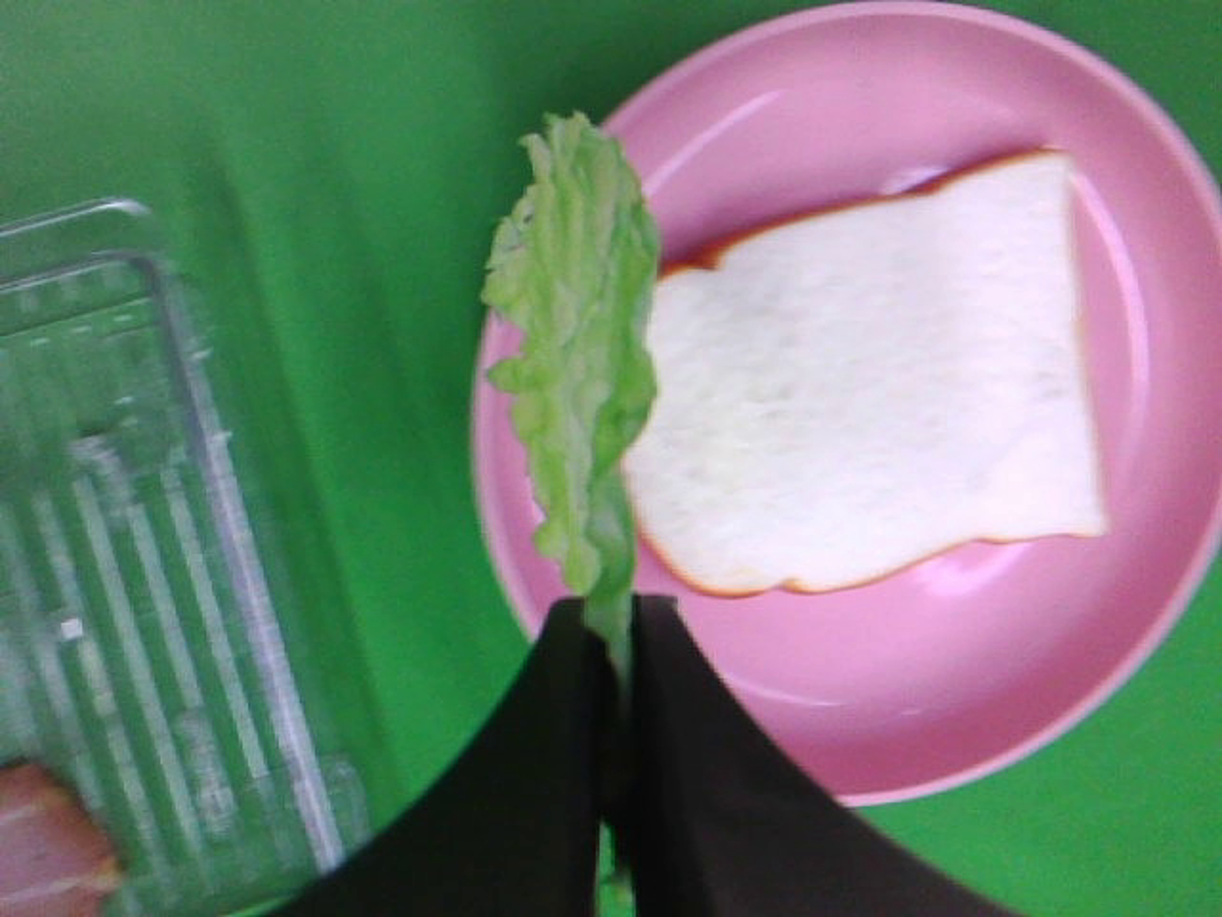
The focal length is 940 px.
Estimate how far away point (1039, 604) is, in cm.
27.9
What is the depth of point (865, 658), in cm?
27.6
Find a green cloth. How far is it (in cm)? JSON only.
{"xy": [329, 163], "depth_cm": 25.3}
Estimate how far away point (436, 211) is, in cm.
25.8
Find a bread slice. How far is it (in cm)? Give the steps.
Position in the image: (871, 405)
Edge pixels: (826, 212), (899, 566)
Size in the image = sqrt((899 - 826)**2 + (566 - 212)**2) = 361 px
Physical size ~ 9.6 cm
Depth = focal length * physical size / size in the image = 940 * 9.6 / 361 = 25.0 cm
